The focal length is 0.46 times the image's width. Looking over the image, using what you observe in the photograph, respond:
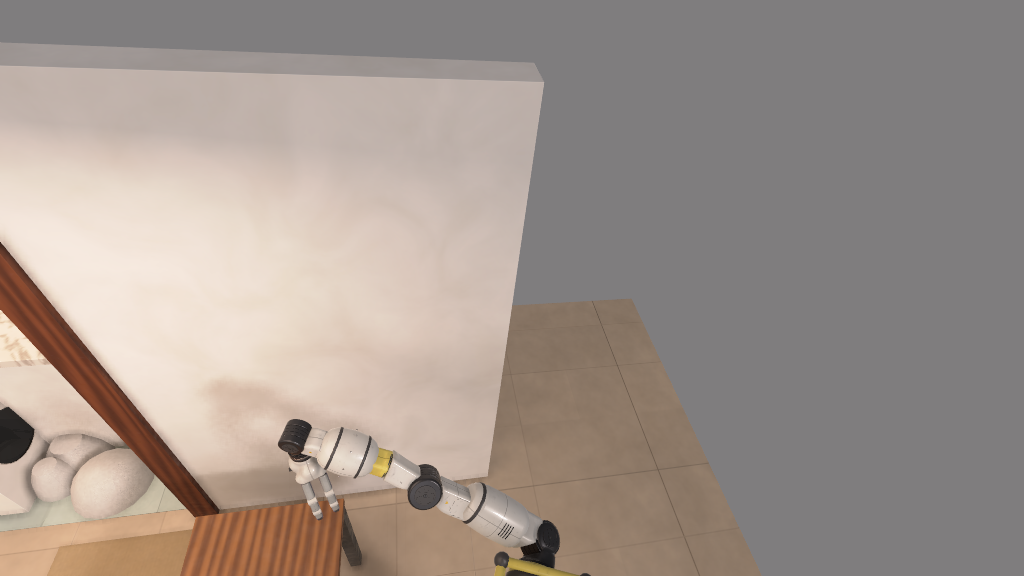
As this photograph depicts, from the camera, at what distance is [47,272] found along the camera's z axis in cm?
160.8

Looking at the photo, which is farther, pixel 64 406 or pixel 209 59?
pixel 64 406

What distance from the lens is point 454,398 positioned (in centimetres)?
255.0

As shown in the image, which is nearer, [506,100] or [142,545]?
[506,100]

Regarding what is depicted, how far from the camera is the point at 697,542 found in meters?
3.12

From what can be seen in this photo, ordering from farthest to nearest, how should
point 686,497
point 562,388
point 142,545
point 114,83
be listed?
point 562,388 → point 686,497 → point 142,545 → point 114,83

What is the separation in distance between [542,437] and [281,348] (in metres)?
2.07

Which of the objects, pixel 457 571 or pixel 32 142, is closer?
pixel 32 142

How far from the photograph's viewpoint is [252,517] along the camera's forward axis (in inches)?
89.20

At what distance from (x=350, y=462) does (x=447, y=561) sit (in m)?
1.70

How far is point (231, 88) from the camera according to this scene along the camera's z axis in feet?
4.29

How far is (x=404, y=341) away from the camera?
2160mm

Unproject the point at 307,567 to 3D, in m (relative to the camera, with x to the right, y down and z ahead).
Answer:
(-0.898, 1.227, 2.144)

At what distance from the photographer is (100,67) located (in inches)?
48.29

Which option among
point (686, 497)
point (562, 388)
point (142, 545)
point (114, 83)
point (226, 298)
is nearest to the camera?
point (114, 83)

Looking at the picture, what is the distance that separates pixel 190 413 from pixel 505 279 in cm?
161.1

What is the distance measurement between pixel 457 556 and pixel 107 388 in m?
2.02

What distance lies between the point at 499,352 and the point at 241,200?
126.5 cm

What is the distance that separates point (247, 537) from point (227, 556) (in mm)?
97

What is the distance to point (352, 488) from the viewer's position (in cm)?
307.8

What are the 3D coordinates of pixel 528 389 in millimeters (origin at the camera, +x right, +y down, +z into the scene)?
(129, 793, 3816)

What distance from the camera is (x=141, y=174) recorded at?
143.0 cm

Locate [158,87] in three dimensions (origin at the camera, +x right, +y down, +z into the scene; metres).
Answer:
(-0.923, -0.523, 1.275)
